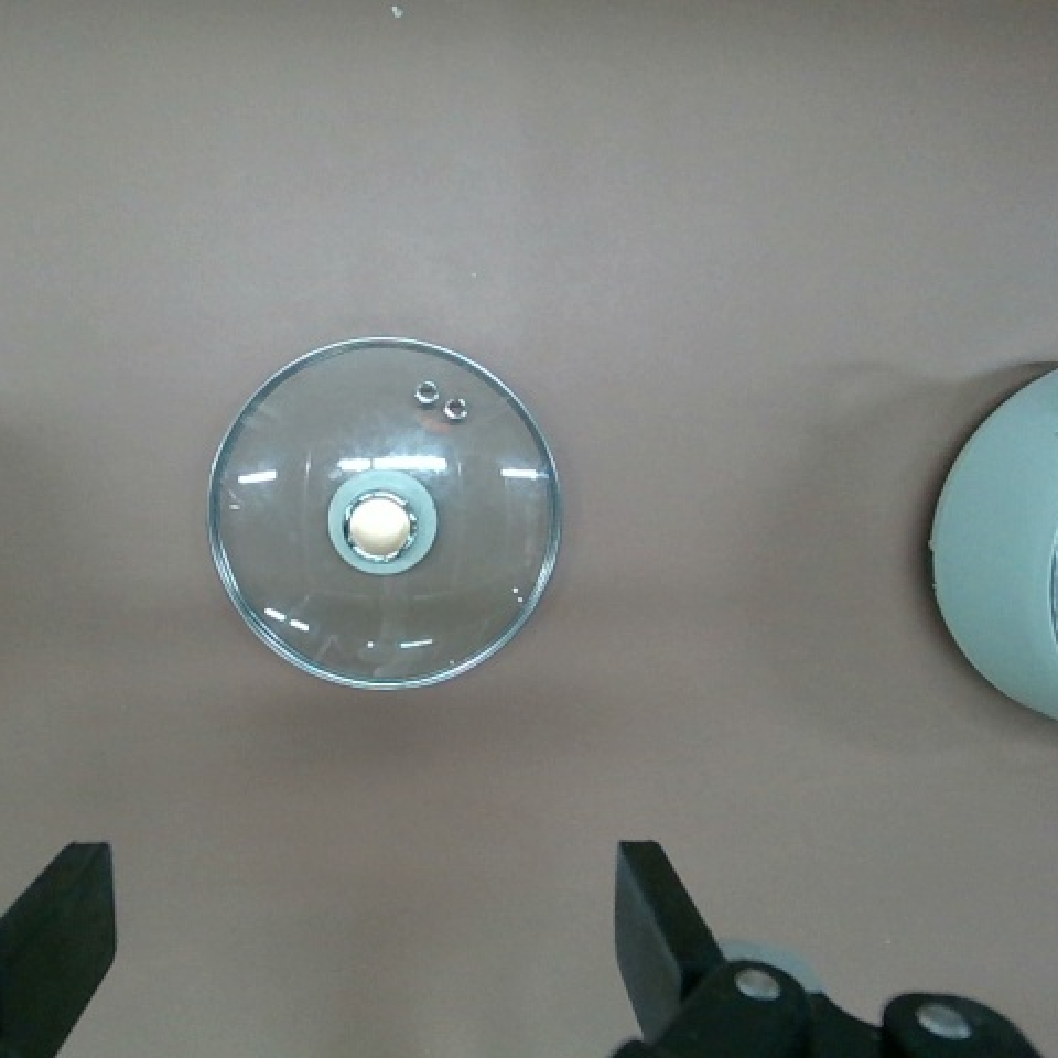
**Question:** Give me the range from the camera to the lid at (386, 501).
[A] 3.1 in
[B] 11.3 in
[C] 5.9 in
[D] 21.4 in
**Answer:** [D] 21.4 in

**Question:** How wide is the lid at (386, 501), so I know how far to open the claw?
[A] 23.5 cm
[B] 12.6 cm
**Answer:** [A] 23.5 cm

